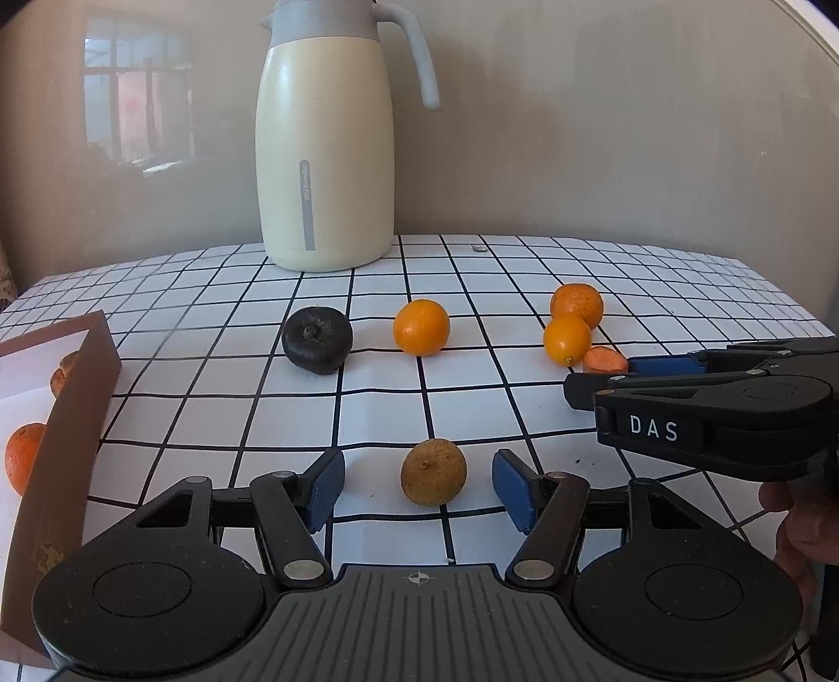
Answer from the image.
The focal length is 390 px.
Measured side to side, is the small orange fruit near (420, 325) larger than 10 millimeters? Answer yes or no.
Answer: yes
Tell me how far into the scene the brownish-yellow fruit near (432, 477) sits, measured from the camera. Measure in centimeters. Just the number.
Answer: 14.5
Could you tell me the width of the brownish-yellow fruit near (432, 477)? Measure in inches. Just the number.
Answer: 1.0
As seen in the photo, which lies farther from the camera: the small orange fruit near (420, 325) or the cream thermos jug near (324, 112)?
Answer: cream thermos jug
